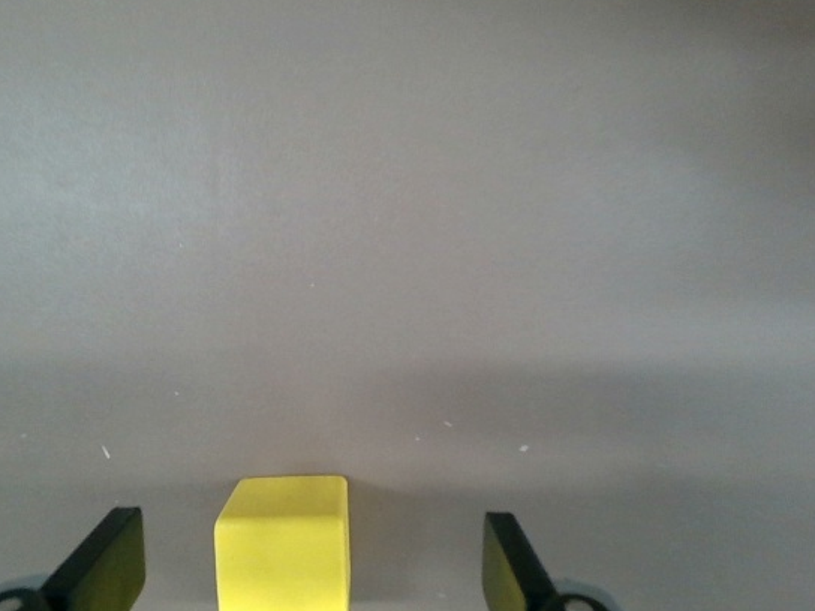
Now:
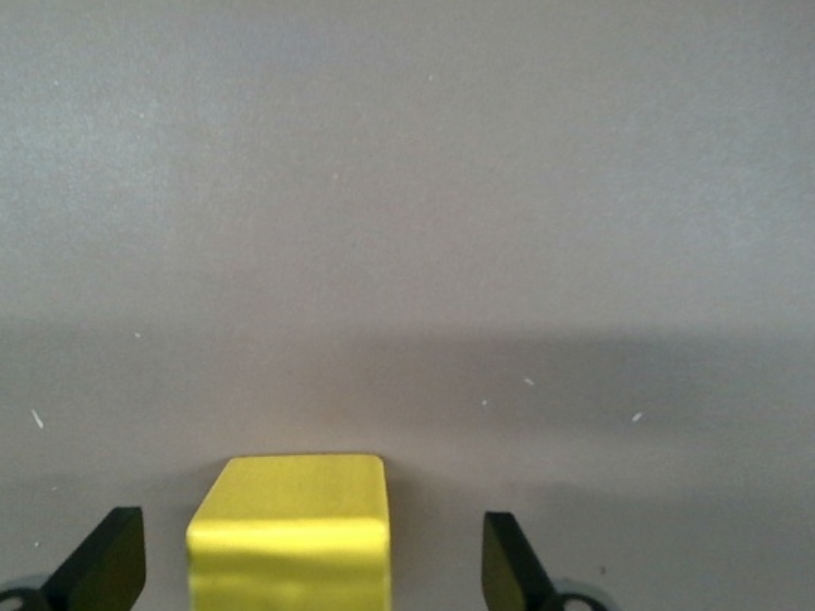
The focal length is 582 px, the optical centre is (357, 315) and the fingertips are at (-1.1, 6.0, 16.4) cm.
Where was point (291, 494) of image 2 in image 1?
[283, 503]
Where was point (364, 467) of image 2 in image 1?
[333, 484]
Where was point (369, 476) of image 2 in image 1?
[335, 490]
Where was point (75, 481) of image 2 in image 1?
[107, 498]
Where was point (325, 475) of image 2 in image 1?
[306, 490]
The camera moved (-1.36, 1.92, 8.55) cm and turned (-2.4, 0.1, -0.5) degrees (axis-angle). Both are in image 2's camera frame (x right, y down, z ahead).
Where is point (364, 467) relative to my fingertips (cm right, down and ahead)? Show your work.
In image 1: (333, 484)
Lens distortion: small
Without the rotation = (333, 484) rotated by (2.4, -0.1, 0.5) degrees = (331, 458)
Disparity in x = 331 - 364 = -33 px
Pixels from centre = 331 - 357 = -26 px
Depth = (focal length · move right - pixels from centre · move ahead) / disparity = (582 · (-1.36) - (-26) · 8.55) / (-33) = (-791.52 - (-222.3)) / (-33) = -569.22 / (-33) = 17.2 cm
Right of the camera = (x - centre x) · depth / focal length = (364 - 357) · 17.2 / 582 = 0.2 cm
Down from the camera = (y - centre y) · depth / focal length = (467 - 315) · 17.2 / 582 = 4.5 cm
Offset = (right, down, depth) - fingertips = (0.2, 4.5, 17.2) - (-1.1, 6.0, 16.4) = (1.3, -1.5, 0.8) cm
Between the fingers? maybe
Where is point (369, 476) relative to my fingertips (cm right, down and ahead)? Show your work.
In image 1: (335, 490)
Lens distortion: small
Without the rotation = (335, 490) rotated by (2.4, -0.1, 0.5) degrees = (333, 464)
Disparity in x = 333 - 369 = -36 px
Pixels from centre = 333 - 357 = -24 px
Depth = (focal length · move right - pixels from centre · move ahead) / disparity = (582 · (-1.36) - (-24) · 8.55) / (-36) = (-791.52 - (-205.2)) / (-36) = -586.32 / (-36) = 16.3 cm
Right of the camera = (x - centre x) · depth / focal length = (369 - 357) · 16.3 / 582 = 0.3 cm
Down from the camera = (y - centre y) · depth / focal length = (476 - 315) · 16.3 / 582 = 4.5 cm
Offset = (right, down, depth) - fingertips = (0.3, 4.5, 16.3) - (-1.1, 6.0, 16.4) = (1.4, -1.5, -0.1) cm
Between the fingers? maybe
